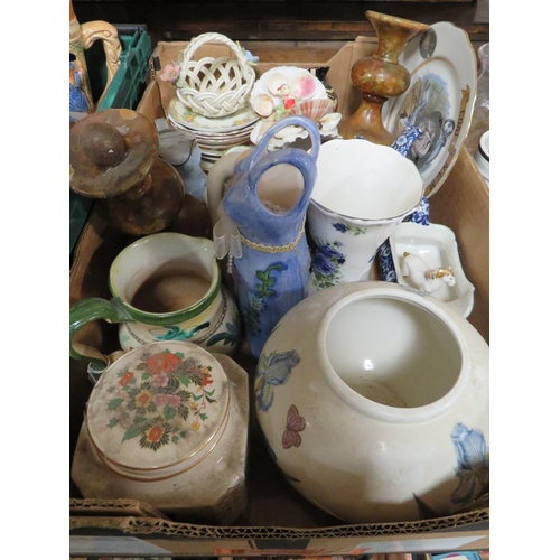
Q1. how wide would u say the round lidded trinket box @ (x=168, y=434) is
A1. 14.4 centimetres

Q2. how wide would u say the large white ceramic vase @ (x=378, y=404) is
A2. 21.1 centimetres

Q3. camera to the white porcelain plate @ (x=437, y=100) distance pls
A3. 72.5 centimetres

